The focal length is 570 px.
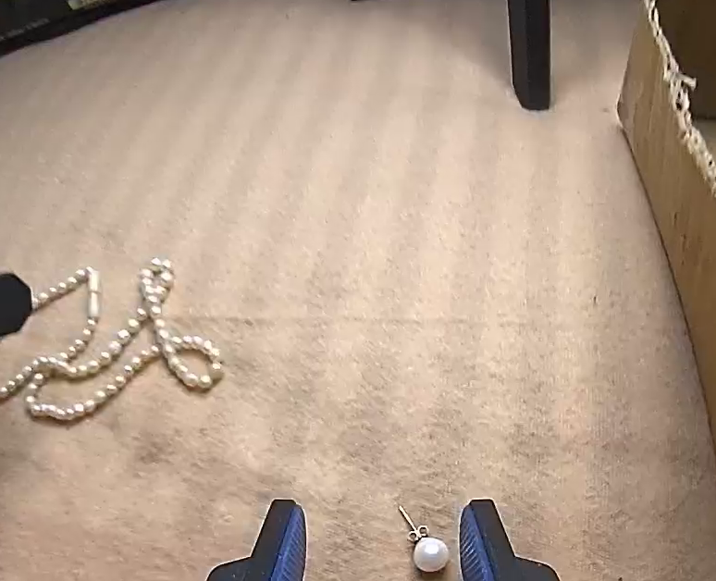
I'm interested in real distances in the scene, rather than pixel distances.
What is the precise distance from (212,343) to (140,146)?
111 mm

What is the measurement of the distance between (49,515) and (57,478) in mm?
12

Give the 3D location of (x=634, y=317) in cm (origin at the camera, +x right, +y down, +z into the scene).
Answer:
(7.9, 0.6, 15.0)

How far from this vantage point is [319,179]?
197mm

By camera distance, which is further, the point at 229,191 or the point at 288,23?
the point at 288,23

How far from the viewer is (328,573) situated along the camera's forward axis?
127 millimetres

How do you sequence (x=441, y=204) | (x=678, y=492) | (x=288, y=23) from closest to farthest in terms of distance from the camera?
(x=678, y=492) < (x=441, y=204) < (x=288, y=23)

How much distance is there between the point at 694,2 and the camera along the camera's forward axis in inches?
5.69

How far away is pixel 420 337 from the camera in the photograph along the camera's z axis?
0.16 meters

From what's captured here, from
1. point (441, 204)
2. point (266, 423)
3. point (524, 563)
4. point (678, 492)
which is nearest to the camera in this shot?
point (524, 563)

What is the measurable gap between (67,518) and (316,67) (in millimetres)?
199

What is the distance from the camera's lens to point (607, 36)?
226mm

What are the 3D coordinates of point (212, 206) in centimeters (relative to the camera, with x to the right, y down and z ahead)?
(-5.2, -3.1, 19.9)

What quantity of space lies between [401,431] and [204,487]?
0.06m

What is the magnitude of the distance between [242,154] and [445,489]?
14.4 centimetres

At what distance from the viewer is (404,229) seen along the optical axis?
179mm

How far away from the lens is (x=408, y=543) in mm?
128

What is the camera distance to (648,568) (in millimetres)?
114

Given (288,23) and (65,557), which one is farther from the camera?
(288,23)

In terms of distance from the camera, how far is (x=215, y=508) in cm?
14.1

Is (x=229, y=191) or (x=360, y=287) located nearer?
(x=360, y=287)

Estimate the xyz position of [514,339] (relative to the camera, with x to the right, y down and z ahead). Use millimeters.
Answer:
(43, 13, 153)

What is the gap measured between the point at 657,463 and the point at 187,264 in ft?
0.51
